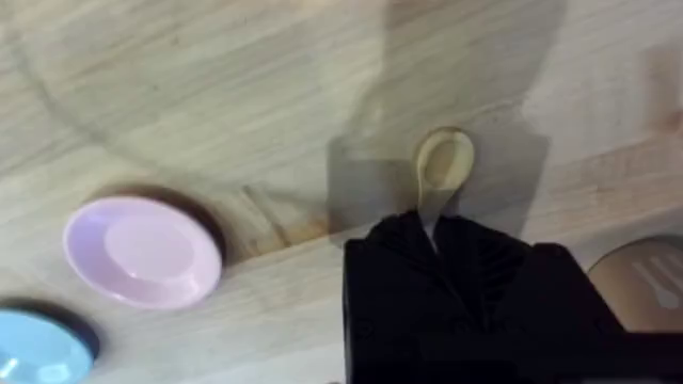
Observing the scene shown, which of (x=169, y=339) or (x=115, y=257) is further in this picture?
(x=169, y=339)

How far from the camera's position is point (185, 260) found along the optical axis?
0.211 m

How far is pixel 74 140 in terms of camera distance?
17.8 centimetres

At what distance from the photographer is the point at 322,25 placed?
15.3 cm

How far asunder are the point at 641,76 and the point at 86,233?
0.882 feet

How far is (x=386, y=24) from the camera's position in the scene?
153 millimetres

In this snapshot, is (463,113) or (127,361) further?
(127,361)

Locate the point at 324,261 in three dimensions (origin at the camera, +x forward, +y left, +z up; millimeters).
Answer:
(223, 8, -38)

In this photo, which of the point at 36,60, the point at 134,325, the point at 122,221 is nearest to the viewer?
the point at 36,60

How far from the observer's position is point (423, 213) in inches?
8.03

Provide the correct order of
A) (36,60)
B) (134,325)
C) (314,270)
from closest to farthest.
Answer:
(36,60) < (314,270) < (134,325)

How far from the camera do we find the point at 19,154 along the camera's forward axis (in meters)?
0.181

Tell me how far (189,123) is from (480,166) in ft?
0.455

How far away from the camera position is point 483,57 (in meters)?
0.161

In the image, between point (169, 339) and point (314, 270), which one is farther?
point (169, 339)

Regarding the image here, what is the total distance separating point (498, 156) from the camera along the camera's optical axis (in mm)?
187

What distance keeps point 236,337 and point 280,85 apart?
0.577 ft

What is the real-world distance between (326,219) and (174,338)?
143mm

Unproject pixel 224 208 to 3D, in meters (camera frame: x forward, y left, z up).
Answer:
(0.201, 0.059, -0.007)

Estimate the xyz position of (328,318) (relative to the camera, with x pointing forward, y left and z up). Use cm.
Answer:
(25.1, 0.7, -7.9)

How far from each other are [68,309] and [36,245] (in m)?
0.052

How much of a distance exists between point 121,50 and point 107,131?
39 mm

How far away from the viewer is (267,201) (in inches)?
7.83
